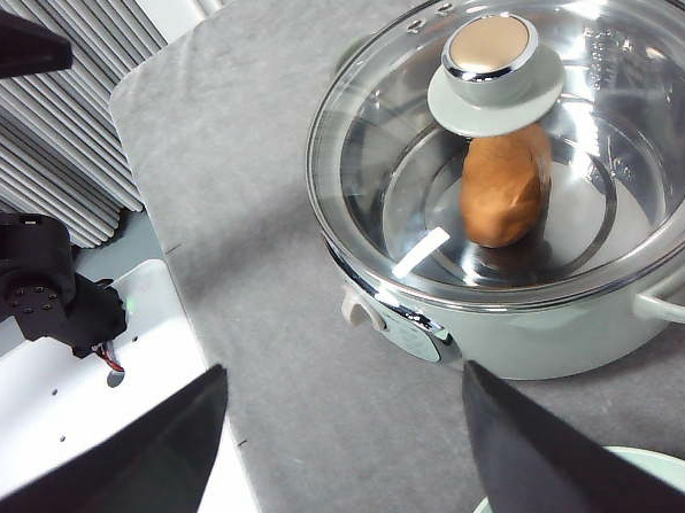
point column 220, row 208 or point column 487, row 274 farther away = Point column 220, row 208.
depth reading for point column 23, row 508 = 7 centimeters.
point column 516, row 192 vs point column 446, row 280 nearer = Point column 446, row 280.
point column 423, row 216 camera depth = 41 centimeters.
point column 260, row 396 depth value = 42 centimeters.
